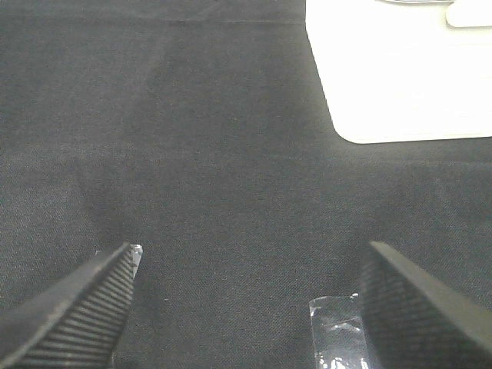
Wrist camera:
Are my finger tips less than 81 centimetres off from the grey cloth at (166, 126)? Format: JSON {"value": true}
